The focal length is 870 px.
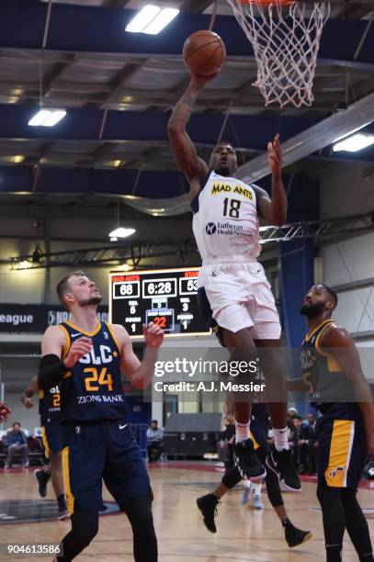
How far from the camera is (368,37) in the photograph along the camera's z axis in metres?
14.0

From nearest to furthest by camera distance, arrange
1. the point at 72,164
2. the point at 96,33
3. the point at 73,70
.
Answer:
the point at 96,33, the point at 73,70, the point at 72,164

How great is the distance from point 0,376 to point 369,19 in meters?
19.9

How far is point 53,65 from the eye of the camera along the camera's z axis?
16.6m

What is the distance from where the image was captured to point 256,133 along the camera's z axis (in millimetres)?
18797

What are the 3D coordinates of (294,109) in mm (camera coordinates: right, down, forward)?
(2468, -3934, 20047)

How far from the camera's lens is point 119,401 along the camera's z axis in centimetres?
547

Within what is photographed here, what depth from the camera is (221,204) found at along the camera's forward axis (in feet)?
18.8

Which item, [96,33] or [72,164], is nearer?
[96,33]

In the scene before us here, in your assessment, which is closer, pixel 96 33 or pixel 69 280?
pixel 69 280

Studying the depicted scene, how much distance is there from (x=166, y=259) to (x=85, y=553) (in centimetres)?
2487

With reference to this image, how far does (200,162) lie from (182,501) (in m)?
8.13

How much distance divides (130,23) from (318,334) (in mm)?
8431

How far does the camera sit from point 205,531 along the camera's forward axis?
9234 millimetres

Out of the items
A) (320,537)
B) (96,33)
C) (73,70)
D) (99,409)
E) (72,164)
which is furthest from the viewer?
(72,164)

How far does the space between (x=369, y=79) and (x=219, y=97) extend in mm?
3158

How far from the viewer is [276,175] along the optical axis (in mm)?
5527

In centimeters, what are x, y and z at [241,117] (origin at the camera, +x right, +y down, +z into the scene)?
(116, -352, 1877)

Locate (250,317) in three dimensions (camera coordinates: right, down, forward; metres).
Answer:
(0.41, 0.24, 5.70)

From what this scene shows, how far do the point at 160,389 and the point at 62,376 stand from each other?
6.86ft

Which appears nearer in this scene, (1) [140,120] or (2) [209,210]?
(2) [209,210]

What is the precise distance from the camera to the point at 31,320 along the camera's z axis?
92.1 ft

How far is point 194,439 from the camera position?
27234 millimetres
